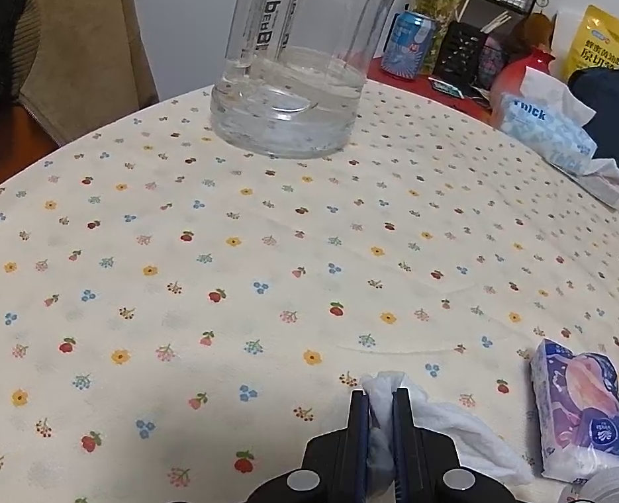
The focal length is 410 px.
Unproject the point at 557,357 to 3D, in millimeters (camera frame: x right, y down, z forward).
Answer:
(120, 50, 167)

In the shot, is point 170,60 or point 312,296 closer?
point 312,296

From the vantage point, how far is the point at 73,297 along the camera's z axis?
0.545ft

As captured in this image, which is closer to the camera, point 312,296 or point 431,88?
point 312,296

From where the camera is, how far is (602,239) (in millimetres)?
340

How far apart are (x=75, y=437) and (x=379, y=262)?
17.6 centimetres

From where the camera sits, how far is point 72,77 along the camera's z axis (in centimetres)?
36.3

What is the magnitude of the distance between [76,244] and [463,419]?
202mm

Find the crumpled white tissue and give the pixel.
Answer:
(442, 425)

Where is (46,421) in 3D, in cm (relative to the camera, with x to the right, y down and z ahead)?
(-10.2, 5.8, 12.0)

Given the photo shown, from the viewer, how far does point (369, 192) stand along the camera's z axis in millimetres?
286

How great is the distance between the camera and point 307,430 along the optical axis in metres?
0.14

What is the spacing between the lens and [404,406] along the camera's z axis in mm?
106

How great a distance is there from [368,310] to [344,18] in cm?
19.8

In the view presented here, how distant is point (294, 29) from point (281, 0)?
0.076 feet

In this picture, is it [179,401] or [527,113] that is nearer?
[179,401]

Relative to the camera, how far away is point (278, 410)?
14.6cm

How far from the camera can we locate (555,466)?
12.9 centimetres
